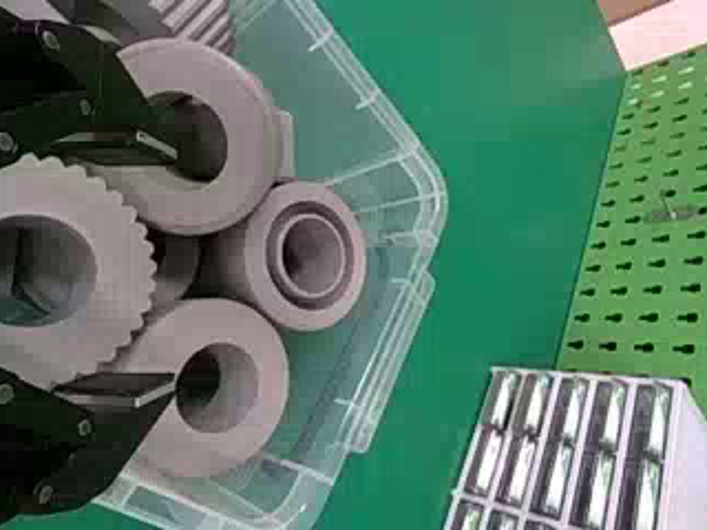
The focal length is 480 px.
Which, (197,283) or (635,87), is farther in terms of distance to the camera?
(635,87)

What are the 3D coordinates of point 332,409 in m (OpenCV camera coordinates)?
(-0.013, 0.090, 0.296)

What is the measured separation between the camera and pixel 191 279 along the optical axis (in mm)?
319

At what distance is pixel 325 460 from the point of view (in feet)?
0.899

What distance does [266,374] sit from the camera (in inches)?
11.52

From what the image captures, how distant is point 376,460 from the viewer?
481 mm

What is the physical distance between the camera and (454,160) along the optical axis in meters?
0.610

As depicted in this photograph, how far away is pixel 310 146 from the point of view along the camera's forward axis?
37.9 centimetres

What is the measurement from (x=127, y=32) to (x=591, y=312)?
2.369ft

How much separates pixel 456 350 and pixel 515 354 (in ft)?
0.442

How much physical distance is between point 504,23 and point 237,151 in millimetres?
629

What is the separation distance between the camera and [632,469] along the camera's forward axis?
1.422ft

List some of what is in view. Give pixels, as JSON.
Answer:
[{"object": "smooth ring", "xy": [261, 416]}]

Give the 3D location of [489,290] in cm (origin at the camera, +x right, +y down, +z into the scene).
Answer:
(18.3, 3.4, 63.1)

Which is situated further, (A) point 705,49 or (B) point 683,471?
(A) point 705,49

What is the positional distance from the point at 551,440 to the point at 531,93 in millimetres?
536

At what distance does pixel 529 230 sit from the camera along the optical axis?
2.339 ft

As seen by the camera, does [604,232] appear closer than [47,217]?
No
